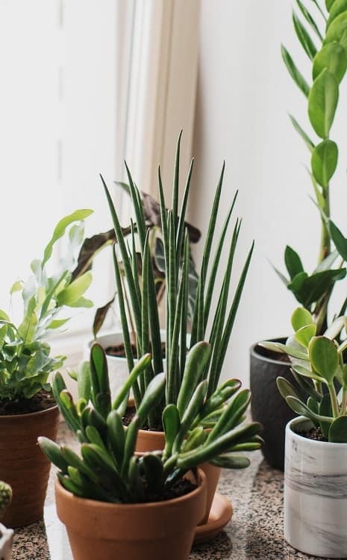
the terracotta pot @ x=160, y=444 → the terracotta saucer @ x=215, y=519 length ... 12.6 centimeters
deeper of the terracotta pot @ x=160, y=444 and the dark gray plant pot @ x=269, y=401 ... the dark gray plant pot
